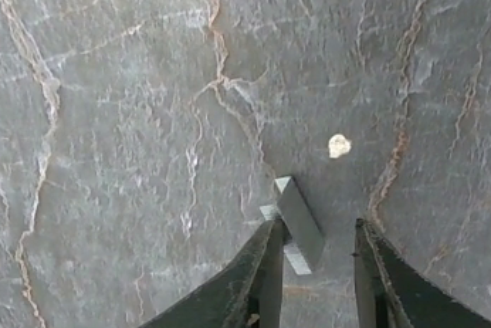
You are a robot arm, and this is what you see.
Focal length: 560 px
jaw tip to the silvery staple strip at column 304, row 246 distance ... 0.5in
